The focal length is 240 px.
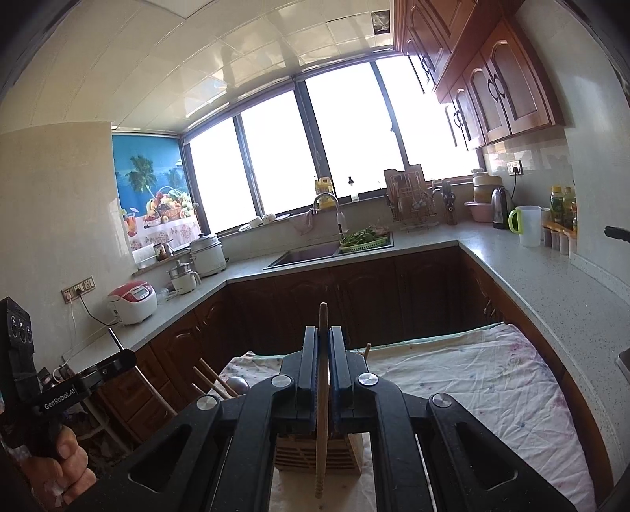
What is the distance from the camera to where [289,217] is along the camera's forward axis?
6.108 feet

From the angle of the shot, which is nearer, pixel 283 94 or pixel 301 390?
pixel 301 390

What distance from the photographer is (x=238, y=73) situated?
1.336 metres

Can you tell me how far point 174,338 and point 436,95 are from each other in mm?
2163

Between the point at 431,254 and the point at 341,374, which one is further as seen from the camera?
the point at 431,254

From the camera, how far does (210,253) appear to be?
69.60 inches

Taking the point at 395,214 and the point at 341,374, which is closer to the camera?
the point at 341,374

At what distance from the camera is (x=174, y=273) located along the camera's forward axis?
4.623 ft

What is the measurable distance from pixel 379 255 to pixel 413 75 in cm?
144.9

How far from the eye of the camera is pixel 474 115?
888 millimetres

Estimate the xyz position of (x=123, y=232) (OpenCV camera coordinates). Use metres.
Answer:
(-1.403, -0.273, 1.296)

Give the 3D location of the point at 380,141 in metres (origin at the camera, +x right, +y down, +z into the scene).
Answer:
(0.478, -1.013, 1.671)

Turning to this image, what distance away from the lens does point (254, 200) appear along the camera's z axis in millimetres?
2096

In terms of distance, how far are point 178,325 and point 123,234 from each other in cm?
87.5

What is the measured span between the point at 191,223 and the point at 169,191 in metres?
0.406

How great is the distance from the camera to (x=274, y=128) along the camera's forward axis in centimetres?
185.8

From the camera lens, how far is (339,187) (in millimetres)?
1857

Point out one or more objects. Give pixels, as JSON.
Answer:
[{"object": "light wooden chopstick", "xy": [322, 433]}]
